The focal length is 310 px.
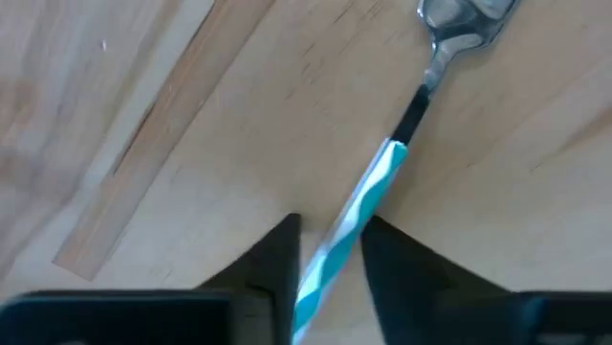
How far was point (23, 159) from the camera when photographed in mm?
103

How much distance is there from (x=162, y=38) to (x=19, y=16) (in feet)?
0.122

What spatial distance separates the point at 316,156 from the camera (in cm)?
10.2

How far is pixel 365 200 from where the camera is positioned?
0.092 metres

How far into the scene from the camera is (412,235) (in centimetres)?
11.7

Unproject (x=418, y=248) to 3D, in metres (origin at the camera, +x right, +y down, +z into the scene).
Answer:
(0.027, 0.018, 0.077)

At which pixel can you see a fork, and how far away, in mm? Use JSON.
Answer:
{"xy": [421, 105], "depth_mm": 92}

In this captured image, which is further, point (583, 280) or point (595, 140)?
point (583, 280)

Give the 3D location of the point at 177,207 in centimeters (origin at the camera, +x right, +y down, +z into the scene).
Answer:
(-4.7, 1.2, 11.2)

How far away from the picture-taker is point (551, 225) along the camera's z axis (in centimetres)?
11.4

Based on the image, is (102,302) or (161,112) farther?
(161,112)

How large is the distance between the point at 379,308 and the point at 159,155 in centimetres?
8.3

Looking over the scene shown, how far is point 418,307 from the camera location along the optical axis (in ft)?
0.212

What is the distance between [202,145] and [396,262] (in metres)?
0.068

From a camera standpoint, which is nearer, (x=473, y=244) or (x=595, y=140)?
(x=595, y=140)

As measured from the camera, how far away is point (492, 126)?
0.315ft

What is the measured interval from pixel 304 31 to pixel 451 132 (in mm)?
55

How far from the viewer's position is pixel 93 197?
110mm
